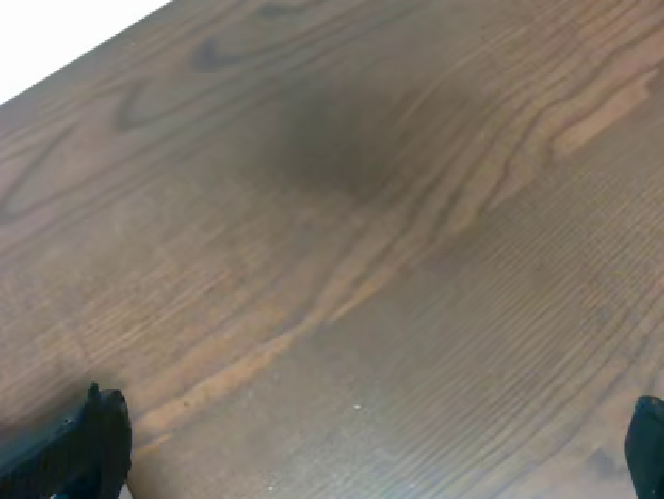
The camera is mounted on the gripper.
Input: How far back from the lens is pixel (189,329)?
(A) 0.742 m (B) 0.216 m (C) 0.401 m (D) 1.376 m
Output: (C)
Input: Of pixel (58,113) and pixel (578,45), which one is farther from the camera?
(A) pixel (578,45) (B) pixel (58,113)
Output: (B)
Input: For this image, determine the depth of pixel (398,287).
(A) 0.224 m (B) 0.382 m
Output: (B)
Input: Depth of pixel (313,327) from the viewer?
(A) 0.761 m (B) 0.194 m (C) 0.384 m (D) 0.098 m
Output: (C)
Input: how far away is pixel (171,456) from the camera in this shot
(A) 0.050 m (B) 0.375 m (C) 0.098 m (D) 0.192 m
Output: (B)
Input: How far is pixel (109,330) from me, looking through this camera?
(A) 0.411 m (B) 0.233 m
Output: (A)
